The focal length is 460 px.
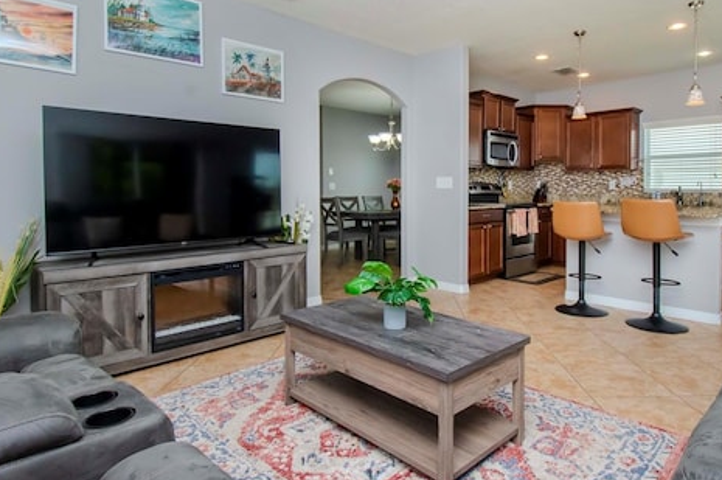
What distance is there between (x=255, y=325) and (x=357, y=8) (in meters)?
2.80

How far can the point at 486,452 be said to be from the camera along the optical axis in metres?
1.94

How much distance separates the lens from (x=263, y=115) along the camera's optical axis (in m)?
4.12

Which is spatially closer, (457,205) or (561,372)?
(561,372)

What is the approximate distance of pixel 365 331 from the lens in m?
2.19

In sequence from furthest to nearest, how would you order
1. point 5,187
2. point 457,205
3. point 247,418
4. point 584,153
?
point 584,153, point 457,205, point 5,187, point 247,418

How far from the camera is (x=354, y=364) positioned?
2146mm

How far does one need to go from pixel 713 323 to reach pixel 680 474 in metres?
3.40

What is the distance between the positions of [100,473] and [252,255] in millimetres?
2245

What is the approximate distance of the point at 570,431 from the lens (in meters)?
2.20

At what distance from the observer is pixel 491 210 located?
553cm

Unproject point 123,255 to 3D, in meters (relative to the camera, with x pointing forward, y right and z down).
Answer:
(3.36, -1.61, 0.09)

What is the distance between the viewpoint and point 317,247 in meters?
4.61

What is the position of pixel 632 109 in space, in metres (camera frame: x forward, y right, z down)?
(5.94, 3.77, -1.80)

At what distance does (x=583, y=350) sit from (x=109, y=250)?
3.33 metres

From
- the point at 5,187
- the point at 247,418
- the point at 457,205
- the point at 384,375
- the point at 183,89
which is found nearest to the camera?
the point at 384,375

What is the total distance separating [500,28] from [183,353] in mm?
3965

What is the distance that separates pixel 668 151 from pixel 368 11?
4.66 m

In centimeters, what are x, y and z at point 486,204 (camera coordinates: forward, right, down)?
(566, 160, -46)

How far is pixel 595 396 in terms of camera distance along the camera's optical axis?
255 cm

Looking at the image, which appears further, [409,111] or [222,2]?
[409,111]

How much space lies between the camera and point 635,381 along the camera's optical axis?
2.73 meters

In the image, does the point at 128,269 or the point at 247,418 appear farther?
the point at 128,269
